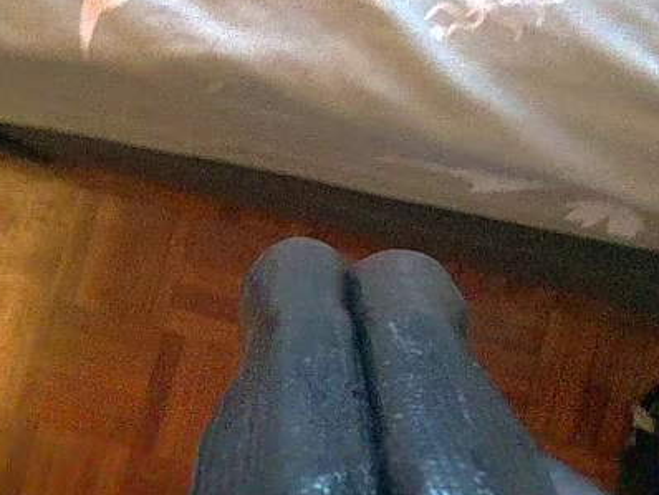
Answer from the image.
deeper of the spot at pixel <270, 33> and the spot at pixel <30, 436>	The spot at pixel <30, 436>.
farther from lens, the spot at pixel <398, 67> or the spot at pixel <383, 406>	The spot at pixel <398, 67>.
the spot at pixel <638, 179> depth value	29.1 centimeters.
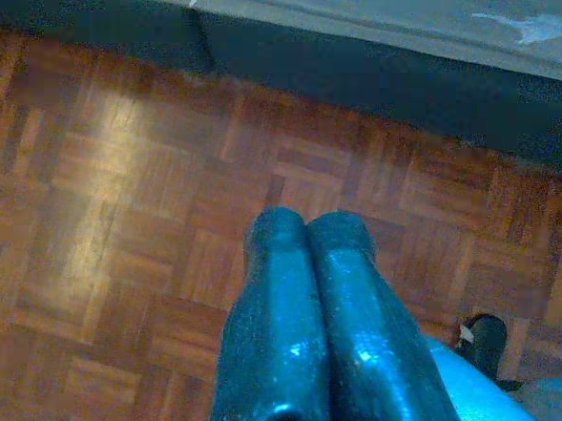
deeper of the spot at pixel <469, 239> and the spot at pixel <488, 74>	The spot at pixel <469, 239>.
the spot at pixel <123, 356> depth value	65.5 centimeters.
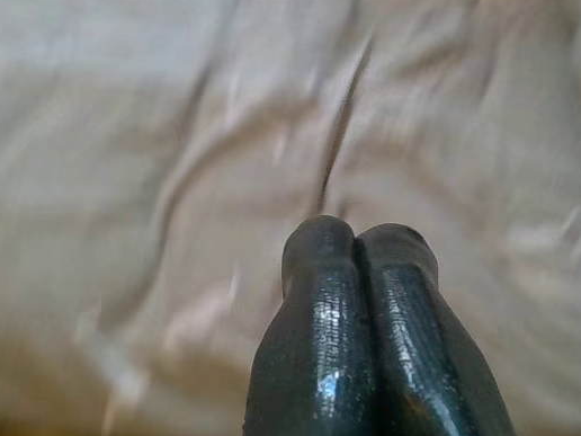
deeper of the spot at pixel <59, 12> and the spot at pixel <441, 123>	The spot at pixel <59, 12>.
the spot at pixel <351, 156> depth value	39.0 centimeters.
